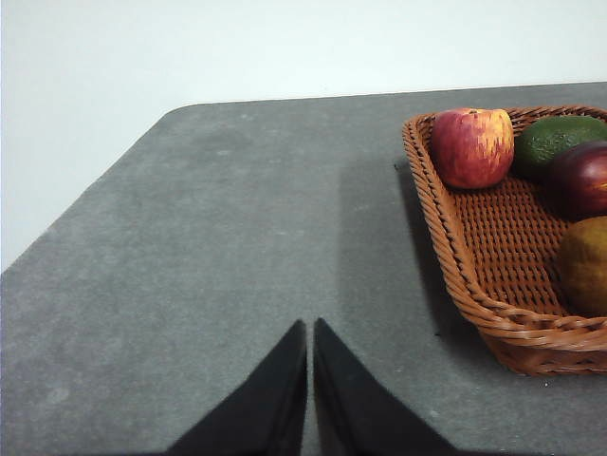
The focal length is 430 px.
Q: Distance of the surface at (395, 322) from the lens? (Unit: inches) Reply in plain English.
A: From the lens, the surface at (395, 322) is about 11.1 in away.
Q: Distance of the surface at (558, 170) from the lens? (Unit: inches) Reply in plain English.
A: From the lens, the surface at (558, 170) is about 13.3 in away.
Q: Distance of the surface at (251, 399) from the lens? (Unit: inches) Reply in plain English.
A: From the lens, the surface at (251, 399) is about 3.2 in away.
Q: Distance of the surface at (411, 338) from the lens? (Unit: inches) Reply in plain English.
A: From the lens, the surface at (411, 338) is about 10.6 in away.
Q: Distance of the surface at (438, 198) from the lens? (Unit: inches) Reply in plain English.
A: From the lens, the surface at (438, 198) is about 11.3 in away.
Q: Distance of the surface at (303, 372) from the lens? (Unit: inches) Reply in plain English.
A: From the lens, the surface at (303, 372) is about 4.1 in away.
